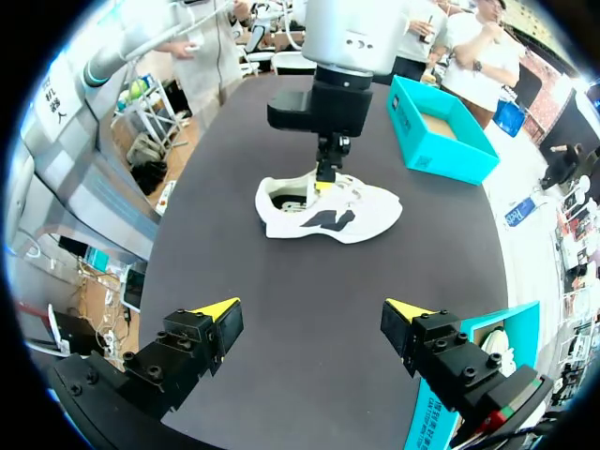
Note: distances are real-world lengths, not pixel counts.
Operator: Distance from point (150, 261) to point (380, 356)?
Robot: 55.8cm
Operator: Taking depth into account, what's the distance between point (414, 270) and point (415, 170)?
Robot: 28.9cm
Operator: Tell me if point (415, 170) is farther away than point (437, 228). Yes or no?
Robot: Yes
